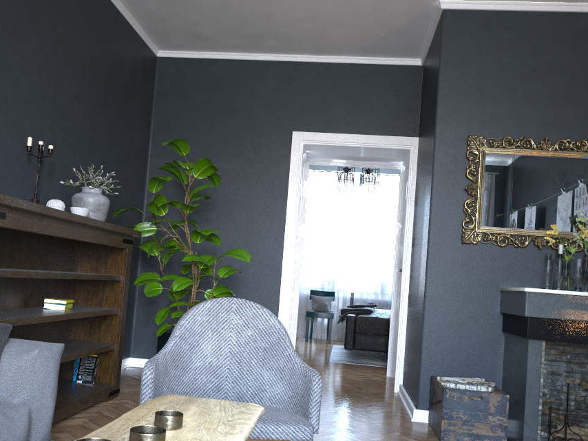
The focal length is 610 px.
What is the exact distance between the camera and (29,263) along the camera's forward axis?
3.62 m

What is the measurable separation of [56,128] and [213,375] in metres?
2.34

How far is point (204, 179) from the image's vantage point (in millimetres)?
5712

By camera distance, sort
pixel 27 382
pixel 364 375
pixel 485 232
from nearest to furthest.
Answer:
pixel 27 382
pixel 485 232
pixel 364 375

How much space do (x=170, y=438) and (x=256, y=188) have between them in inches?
176

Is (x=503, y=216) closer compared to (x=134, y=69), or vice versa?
(x=503, y=216)

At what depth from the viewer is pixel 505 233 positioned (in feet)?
14.1

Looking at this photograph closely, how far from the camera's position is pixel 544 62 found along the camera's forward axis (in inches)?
174

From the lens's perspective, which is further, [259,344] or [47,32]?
[47,32]

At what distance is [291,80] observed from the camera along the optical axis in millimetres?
5746

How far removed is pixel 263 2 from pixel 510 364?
317 centimetres

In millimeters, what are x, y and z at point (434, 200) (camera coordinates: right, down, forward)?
(994, -140, 4387)

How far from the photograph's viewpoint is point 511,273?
4.29 meters

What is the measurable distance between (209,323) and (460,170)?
2.60 metres

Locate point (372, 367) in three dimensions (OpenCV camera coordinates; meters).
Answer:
(0.89, 1.68, 6.95)

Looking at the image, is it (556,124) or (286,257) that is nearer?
(556,124)

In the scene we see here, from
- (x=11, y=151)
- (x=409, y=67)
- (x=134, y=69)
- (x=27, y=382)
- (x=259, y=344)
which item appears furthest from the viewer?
(x=409, y=67)

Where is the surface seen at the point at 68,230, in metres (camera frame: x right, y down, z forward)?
(-1.23, 0.06, 3.29)

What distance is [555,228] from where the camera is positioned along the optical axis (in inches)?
164

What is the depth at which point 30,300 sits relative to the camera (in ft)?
12.0

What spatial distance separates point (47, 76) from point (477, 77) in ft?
9.61

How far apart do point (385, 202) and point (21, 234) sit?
7297mm

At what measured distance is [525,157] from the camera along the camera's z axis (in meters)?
4.34
